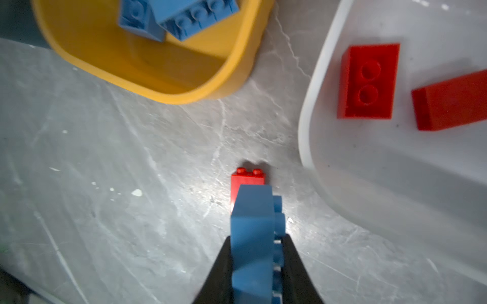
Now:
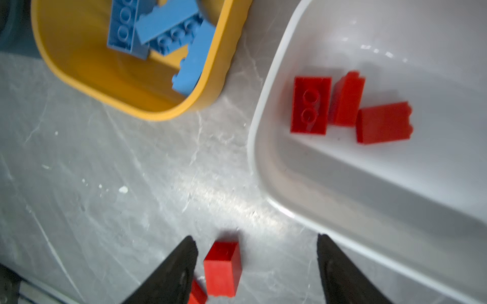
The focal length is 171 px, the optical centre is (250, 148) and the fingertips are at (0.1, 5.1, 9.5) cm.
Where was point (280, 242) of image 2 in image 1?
[321, 254]
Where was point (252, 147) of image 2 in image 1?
[306, 137]
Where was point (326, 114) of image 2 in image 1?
[392, 91]
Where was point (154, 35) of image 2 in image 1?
[171, 14]
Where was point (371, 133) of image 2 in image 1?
[440, 115]
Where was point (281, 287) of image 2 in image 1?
out of view
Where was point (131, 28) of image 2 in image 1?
[145, 4]
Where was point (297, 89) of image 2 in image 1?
[352, 61]
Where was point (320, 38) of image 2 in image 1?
out of view
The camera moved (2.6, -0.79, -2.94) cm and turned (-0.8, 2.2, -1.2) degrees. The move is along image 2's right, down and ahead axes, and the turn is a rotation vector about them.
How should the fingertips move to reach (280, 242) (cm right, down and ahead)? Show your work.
In image 1: (321, 254)
Lens distortion: small
Without the rotation = (321, 254) rotated by (0.8, -2.2, 1.2) degrees = (311, 251)
Shift in x = 311 - 280 = 31 px
Pixels from centre = 311 - 250 = 61 px
Depth = (focal length * move right - pixels from centre * move ahead) / shift = (171 * 2.6 - 61 * (-2.94)) / 31 = (444.6 - (-179.34)) / 31 = 623.94 / 31 = 20.1 cm
Right of the camera ~ 3.5 cm
Down from the camera ~ 10.4 cm
From the fingertips = (right, down, depth) - fingertips = (3.5, 10.4, 20.1) - (0.1, 5.1, 9.5) = (3.4, 5.3, 10.6) cm
Is that point where the fingertips would close? no
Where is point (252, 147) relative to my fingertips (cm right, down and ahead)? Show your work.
In image 1: (306, 137)
Lens distortion: small
Without the rotation = (306, 137) rotated by (0.8, -2.2, 1.2) degrees = (299, 136)
Shift in x = 299 - 252 = 47 px
Pixels from centre = 299 - 250 = 49 px
Depth = (focal length * move right - pixels from centre * move ahead) / shift = (171 * 2.6 - 49 * (-2.94)) / 47 = (444.6 - (-144.06)) / 47 = 588.66 / 47 = 12.5 cm
Right of the camera = (x - centre x) * depth / focal length = (252 - 250) * 12.5 / 171 = 0.1 cm
Down from the camera = (y - centre y) * depth / focal length = (147 - 148) * 12.5 / 171 = -0.1 cm
From the fingertips = (right, down, depth) - fingertips = (0.1, -0.1, 12.5) - (0.1, 5.1, 9.5) = (0.0, -5.2, 3.0) cm
Is that point where the fingertips would close? no
